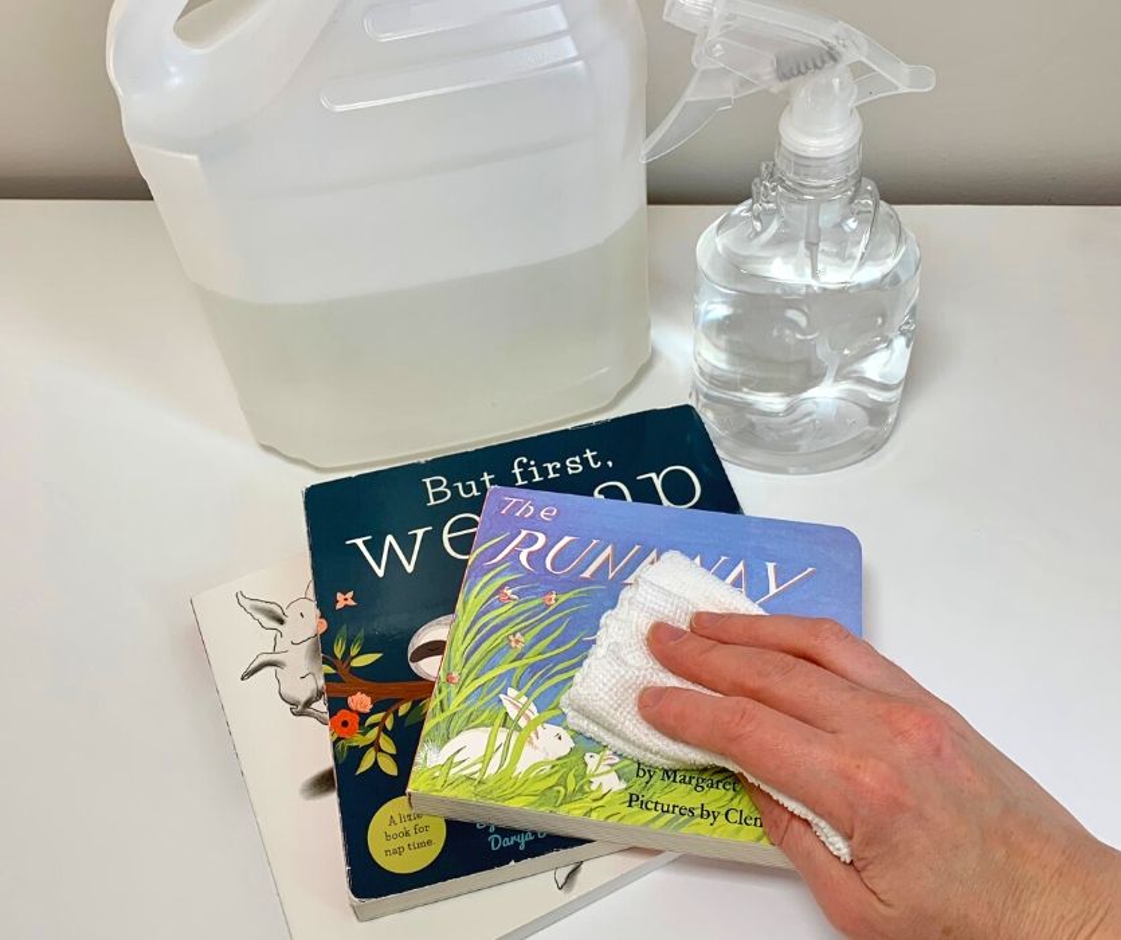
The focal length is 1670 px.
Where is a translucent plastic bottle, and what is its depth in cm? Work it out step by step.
Location: (804, 321)
Opposite edges: (788, 472), (820, 184)
Size in pixels = sqrt((820 - 788)**2 + (472 - 184)**2) = 290 px
Physical size ~ 14.6 cm
Distance = focal length * physical size / size in pixels = 1670 * 14.6 / 290 = 84.1 cm
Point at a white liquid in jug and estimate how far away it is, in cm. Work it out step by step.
Location: (441, 357)
Opposite edges: (239, 394), (646, 317)
Size in pixels = sqrt((646 - 239)**2 + (394 - 317)**2) = 414 px
Physical size ~ 20.6 cm
Distance = focal length * physical size / size in pixels = 1670 * 20.6 / 414 = 83.1 cm
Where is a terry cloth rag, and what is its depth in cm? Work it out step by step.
Location: (642, 670)
Opposite edges: (620, 595), (843, 861)
Size in pixels = sqrt((843 - 620)**2 + (861 - 595)**2) = 347 px
Physical size ~ 14.6 cm
Distance = focal length * physical size / size in pixels = 1670 * 14.6 / 347 = 70.3 cm
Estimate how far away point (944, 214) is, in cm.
96.9
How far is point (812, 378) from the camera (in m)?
0.855
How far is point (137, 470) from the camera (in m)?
0.871
